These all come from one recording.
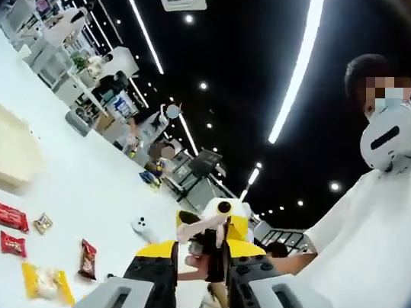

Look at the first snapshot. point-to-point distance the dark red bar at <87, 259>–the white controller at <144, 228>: 0.29 metres
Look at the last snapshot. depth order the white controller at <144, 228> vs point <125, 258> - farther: The white controller at <144, 228>
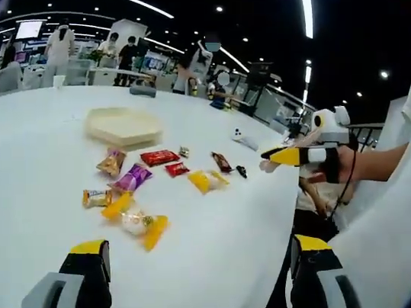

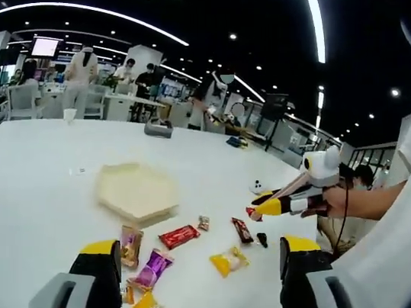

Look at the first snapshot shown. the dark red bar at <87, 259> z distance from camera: 0.17 metres
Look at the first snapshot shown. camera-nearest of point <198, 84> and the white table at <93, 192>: The white table at <93, 192>
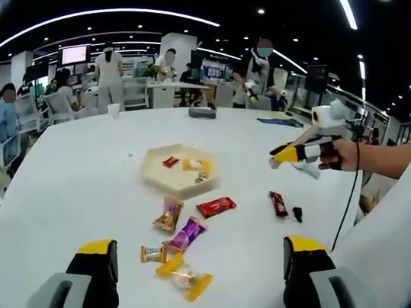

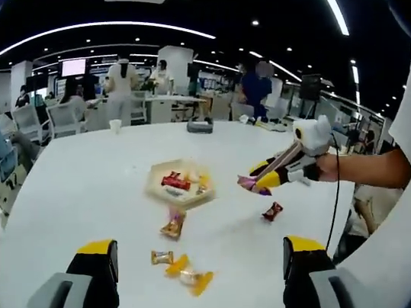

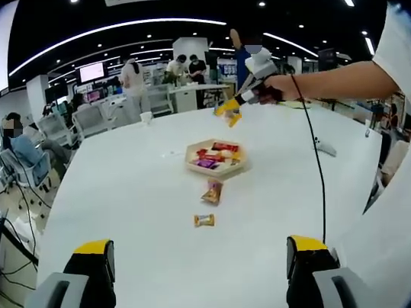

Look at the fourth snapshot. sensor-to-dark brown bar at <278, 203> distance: 0.36 metres
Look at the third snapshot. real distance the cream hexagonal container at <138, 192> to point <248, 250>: 0.29 metres
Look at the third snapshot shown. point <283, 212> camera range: 0.25 metres
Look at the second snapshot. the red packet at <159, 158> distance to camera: 0.31 metres
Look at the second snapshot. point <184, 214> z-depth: 0.22 metres
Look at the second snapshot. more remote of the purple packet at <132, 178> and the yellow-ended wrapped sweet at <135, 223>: The purple packet
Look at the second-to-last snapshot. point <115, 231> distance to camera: 0.28 metres
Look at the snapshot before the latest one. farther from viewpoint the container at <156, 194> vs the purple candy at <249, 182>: The container
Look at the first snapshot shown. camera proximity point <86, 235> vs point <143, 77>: Point <86, 235>
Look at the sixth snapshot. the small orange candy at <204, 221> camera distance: 0.32 metres
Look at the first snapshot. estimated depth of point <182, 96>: 4.81 metres
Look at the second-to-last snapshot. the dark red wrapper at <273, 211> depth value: 0.39 metres
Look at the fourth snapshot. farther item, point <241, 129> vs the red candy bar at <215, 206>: Point <241, 129>
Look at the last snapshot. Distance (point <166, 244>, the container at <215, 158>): 0.31 metres
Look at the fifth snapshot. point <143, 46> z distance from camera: 4.54 metres
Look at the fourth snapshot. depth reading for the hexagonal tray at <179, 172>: 0.43 metres
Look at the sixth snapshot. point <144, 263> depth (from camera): 0.23 metres
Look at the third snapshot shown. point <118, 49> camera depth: 4.49 metres
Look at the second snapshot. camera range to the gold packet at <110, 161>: 0.23 metres
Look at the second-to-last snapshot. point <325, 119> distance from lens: 0.24 metres
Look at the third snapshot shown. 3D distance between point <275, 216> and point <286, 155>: 4.99 metres
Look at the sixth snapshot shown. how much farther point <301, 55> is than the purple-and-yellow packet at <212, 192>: 3.98 metres
